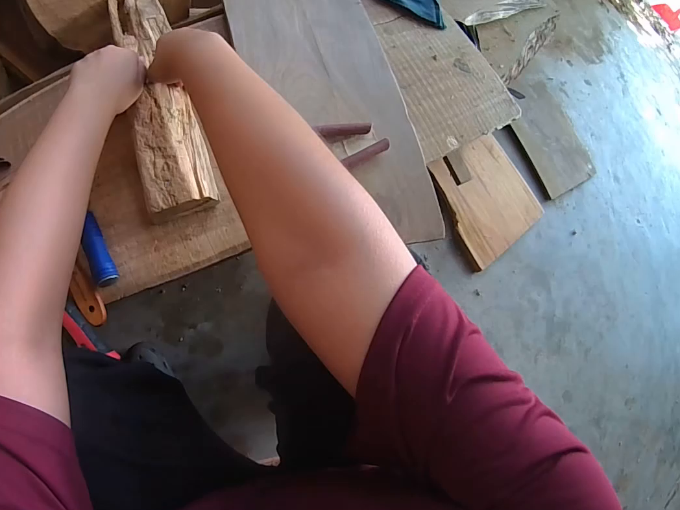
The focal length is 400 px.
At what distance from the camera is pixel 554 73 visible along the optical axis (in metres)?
1.102

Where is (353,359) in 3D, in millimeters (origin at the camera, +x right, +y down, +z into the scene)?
(8, 54, 205)

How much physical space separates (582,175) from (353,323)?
1107 mm

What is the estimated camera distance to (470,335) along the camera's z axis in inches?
8.00

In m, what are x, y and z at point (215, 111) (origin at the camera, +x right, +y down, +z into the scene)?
(-0.086, -0.106, 0.266)

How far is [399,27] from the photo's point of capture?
542 millimetres

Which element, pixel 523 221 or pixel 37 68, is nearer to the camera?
pixel 37 68

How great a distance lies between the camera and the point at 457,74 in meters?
0.555

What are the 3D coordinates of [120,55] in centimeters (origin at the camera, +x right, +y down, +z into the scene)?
(-21.6, -21.6, 33.3)

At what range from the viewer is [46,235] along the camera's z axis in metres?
0.213

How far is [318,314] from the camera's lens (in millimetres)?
214

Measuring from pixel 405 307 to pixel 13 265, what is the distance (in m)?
0.234

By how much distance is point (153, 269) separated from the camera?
0.397m

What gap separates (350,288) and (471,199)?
2.379 feet

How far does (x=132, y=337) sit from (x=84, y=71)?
50.4 centimetres

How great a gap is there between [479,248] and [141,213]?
68.0 centimetres

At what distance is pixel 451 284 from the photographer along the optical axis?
82.6cm

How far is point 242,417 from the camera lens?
27.03 inches

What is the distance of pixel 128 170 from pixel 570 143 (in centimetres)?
112.8
